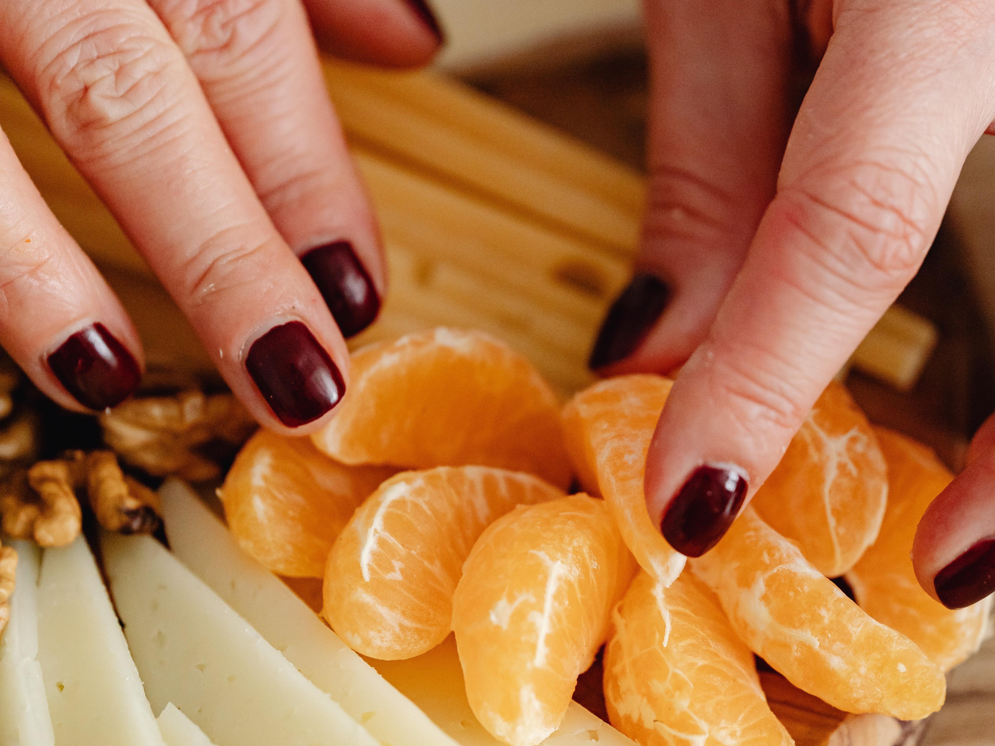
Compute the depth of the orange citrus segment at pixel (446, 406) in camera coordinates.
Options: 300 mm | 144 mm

300 mm

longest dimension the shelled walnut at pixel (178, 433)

28 mm

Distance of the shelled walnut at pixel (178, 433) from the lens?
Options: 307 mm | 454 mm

307 mm

